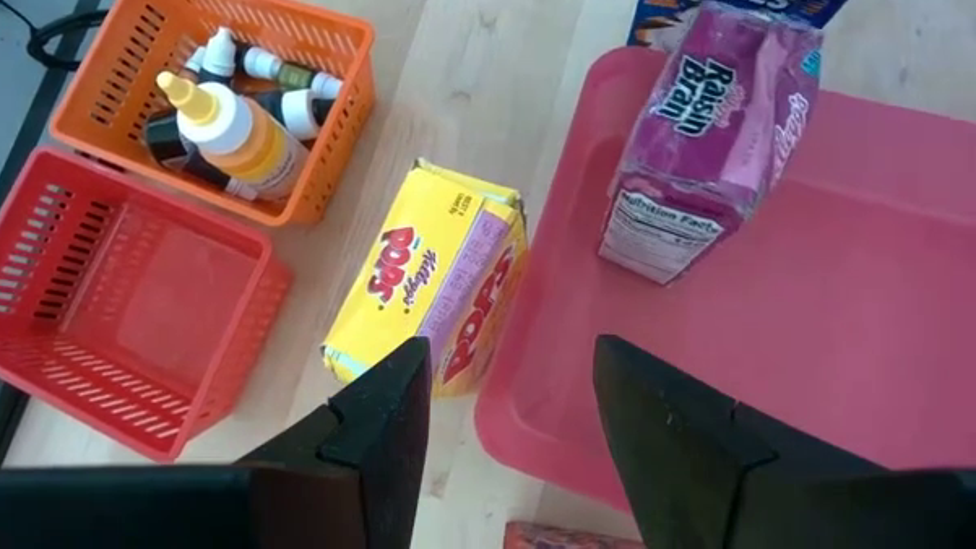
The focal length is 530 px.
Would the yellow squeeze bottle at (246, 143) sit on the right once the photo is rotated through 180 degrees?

Yes

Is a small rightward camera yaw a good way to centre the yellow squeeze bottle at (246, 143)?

No

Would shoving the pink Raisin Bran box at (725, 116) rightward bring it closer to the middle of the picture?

No

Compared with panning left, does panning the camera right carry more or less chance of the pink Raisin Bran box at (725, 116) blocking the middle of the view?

More

